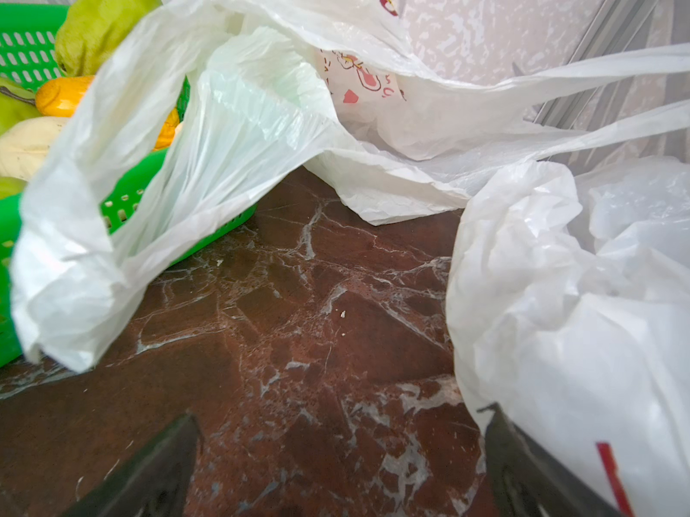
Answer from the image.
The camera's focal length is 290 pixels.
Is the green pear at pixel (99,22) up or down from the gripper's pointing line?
up
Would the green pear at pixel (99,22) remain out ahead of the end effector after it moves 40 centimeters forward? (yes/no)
No
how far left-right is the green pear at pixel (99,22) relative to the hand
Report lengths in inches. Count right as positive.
-7
